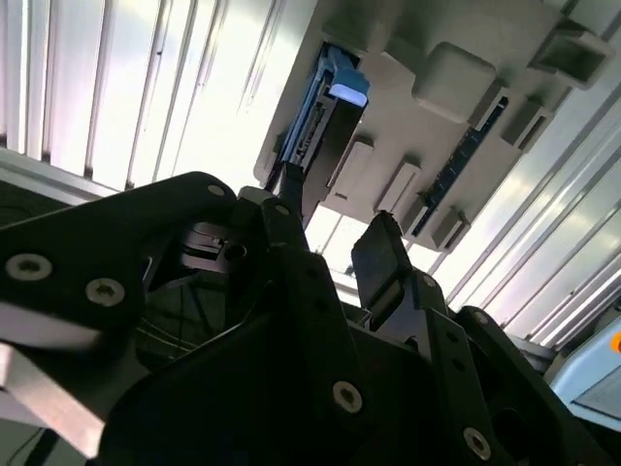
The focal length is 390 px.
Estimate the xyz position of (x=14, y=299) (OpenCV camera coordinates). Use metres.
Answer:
(-0.044, 0.010, 0.057)

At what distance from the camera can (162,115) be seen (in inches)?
13.30

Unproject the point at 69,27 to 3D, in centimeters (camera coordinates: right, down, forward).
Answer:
(-19.1, -16.3, 30.4)

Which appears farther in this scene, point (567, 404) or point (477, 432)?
point (567, 404)

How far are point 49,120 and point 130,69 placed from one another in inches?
3.78

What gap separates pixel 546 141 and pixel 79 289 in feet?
1.25

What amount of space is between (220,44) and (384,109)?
0.466 ft

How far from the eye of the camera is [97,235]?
75 mm

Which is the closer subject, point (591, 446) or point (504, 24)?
point (591, 446)

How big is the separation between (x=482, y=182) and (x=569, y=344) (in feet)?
0.85

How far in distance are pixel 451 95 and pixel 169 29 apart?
0.774 feet

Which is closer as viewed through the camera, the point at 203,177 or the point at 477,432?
the point at 477,432

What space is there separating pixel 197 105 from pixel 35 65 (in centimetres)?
13.7

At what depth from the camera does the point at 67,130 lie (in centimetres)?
34.8

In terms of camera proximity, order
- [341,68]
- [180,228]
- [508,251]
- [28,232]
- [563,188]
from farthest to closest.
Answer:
[508,251], [563,188], [341,68], [180,228], [28,232]

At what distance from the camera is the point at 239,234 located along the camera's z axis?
10.5 cm

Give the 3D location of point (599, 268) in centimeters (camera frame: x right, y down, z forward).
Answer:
(30.9, 4.0, 40.5)

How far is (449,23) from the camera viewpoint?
285 millimetres

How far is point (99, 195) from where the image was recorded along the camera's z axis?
1.266 feet

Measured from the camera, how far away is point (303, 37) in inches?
11.71

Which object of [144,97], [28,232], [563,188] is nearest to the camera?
[28,232]

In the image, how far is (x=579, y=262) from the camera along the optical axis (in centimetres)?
40.2

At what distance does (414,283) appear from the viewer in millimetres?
115
